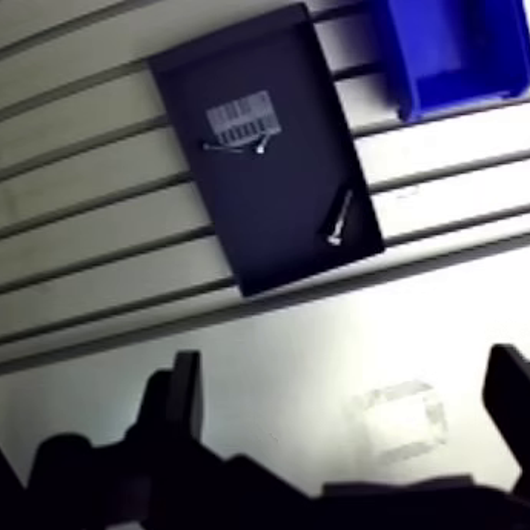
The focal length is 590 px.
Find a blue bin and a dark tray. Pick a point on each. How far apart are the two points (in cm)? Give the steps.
Blue bin: at (455, 43), depth ≈ 42.6 cm
Dark tray: at (245, 80), depth ≈ 43.9 cm
Difference in the image plane ≈ 17.5 cm
Depth difference = 43.9 - 42.6 = 1.3 cm
Distance = sqrt(difference in the image plane^2 + depth difference^2) = sqrt(17.5^2 + 1.3^2) = 17.5 cm
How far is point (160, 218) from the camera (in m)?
0.494
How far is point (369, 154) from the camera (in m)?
0.469
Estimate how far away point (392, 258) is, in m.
0.508
